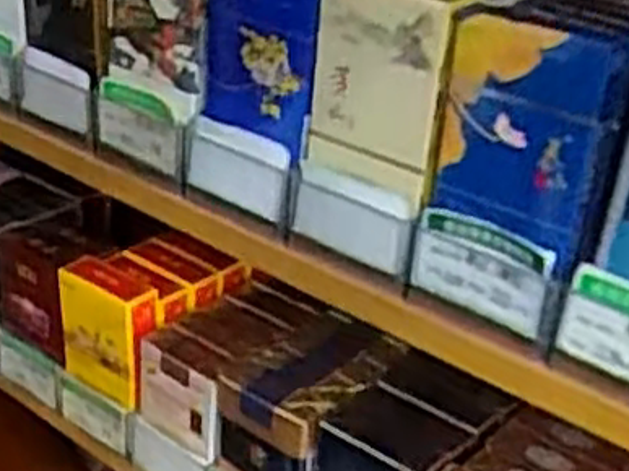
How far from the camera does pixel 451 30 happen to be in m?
0.38

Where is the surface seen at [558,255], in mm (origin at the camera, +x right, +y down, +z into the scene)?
(84, 8, 376)

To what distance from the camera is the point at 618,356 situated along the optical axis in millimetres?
369

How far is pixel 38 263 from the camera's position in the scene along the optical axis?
0.59 metres

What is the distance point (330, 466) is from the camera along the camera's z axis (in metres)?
0.48

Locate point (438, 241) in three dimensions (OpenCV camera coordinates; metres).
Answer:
(0.046, 0.003, 0.407)

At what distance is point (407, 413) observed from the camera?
49.3cm

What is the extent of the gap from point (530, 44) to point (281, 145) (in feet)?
0.40

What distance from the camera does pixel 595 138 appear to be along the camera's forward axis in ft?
1.20

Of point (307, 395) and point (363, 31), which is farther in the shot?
point (307, 395)

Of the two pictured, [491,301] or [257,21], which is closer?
[491,301]

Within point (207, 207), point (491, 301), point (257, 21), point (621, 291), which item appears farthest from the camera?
point (207, 207)

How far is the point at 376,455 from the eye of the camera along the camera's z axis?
457 mm

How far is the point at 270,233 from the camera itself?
46.2 centimetres

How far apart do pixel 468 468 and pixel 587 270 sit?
0.420 ft

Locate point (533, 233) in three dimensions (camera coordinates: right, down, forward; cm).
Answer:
(7.7, 0.0, 38.4)

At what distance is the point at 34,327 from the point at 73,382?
46 millimetres

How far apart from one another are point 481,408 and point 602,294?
151 mm

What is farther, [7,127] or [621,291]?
[7,127]

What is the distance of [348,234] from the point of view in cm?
43.4

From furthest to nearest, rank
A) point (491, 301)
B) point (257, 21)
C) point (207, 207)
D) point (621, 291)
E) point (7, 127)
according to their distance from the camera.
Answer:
point (7, 127)
point (207, 207)
point (257, 21)
point (491, 301)
point (621, 291)

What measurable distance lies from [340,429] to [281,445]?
0.04 m

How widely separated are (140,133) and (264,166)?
7.7 cm
